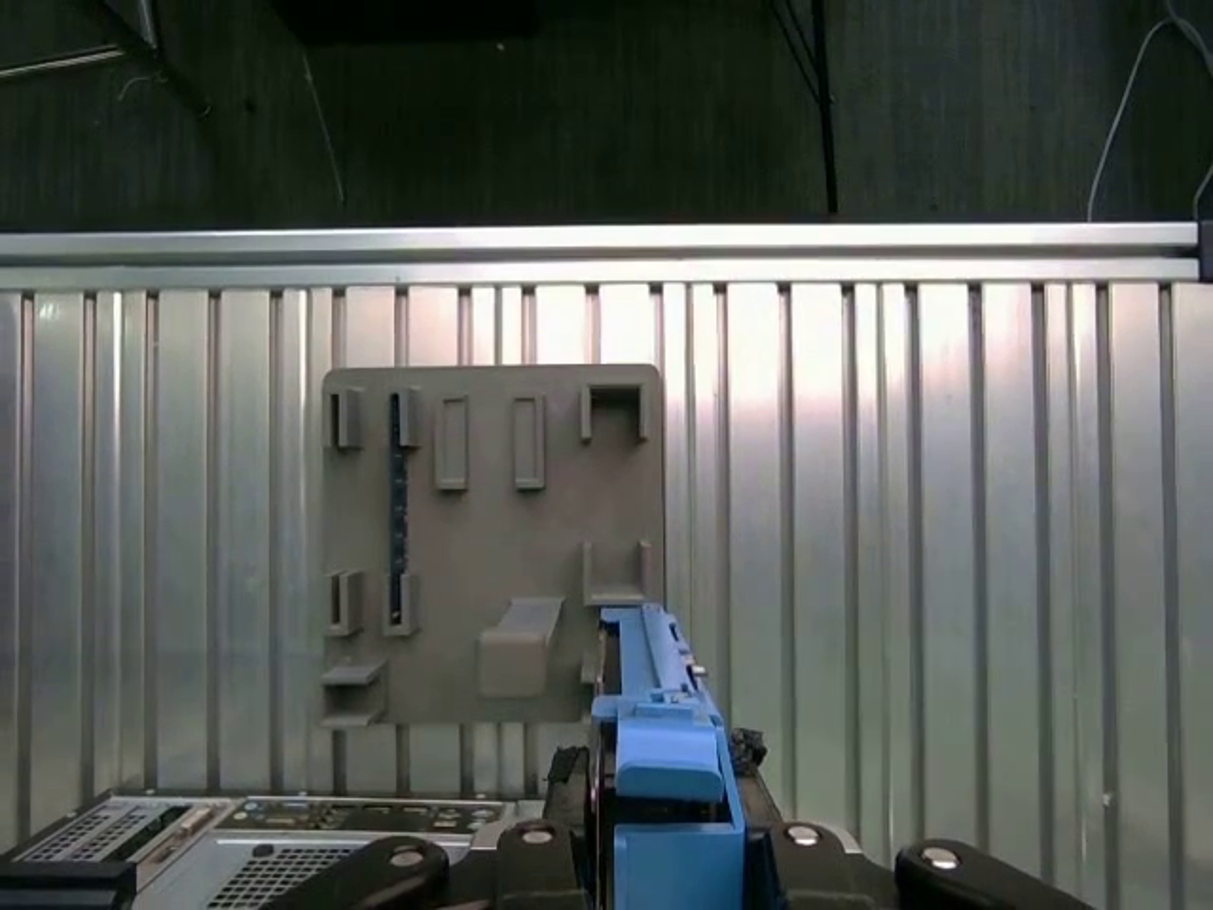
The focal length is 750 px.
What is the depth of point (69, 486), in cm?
46.3
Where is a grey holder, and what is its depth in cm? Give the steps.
Position in the image: (495, 510)
Endpoints: (492, 368), (492, 721)
Apparent size = 721 − 368 = 353 px
Real size ≈ 21.3 cm
Depth = focal length × real size ÷ apparent size = 750 × 21.3 ÷ 353 = 45.3 cm
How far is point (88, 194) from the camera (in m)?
1.294
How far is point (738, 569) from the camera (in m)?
0.460
